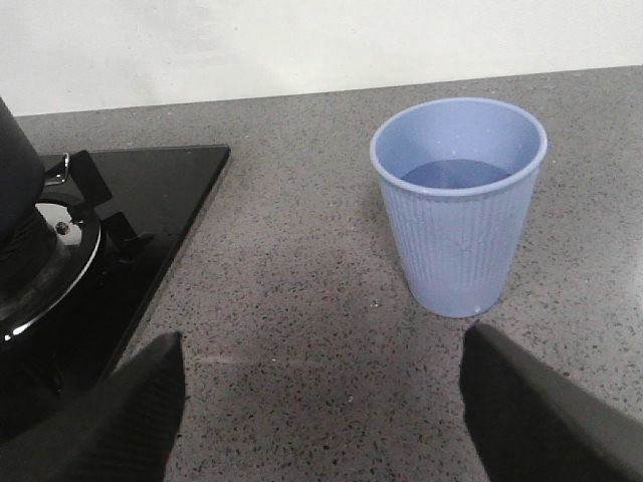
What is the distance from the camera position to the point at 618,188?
1.142ft

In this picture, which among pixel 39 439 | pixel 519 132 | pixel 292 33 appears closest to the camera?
pixel 39 439

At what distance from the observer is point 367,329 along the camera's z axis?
297 millimetres

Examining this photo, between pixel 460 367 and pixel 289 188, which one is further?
pixel 289 188

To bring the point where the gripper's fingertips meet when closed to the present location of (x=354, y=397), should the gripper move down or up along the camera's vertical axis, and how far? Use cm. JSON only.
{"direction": "down", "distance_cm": 5.8}

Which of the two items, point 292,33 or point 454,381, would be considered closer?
point 454,381

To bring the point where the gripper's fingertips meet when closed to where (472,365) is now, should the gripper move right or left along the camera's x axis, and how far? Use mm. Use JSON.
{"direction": "right", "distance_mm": 31}

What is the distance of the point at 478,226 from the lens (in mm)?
226

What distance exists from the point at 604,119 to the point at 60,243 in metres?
0.448

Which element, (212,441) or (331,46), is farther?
(331,46)

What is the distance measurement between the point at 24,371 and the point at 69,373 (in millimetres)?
33

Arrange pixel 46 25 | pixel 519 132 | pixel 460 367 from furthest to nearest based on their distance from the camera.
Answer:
pixel 46 25
pixel 460 367
pixel 519 132

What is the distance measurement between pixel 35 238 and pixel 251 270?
0.161 metres

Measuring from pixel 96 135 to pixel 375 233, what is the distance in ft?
1.201

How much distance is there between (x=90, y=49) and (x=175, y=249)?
0.304 m

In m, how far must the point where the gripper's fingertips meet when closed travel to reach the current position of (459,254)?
0.142

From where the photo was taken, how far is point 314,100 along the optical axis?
1.709 ft

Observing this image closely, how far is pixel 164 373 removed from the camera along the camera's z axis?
9.8 centimetres

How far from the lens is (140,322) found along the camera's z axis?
33.5cm

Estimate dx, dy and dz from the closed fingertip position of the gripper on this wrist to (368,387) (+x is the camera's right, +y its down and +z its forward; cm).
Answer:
(2.3, 5.4, 15.3)

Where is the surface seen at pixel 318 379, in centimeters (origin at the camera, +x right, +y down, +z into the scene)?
(-0.4, 8.4, 27.9)

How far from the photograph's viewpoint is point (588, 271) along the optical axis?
0.985ft

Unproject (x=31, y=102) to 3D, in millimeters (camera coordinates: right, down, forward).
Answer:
(-358, -155, 605)

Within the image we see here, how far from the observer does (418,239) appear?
0.245 meters

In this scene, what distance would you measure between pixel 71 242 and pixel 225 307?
6.14 inches

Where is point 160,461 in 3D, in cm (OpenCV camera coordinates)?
(-3.2, 4.5, 9.7)

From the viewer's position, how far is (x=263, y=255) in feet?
1.188
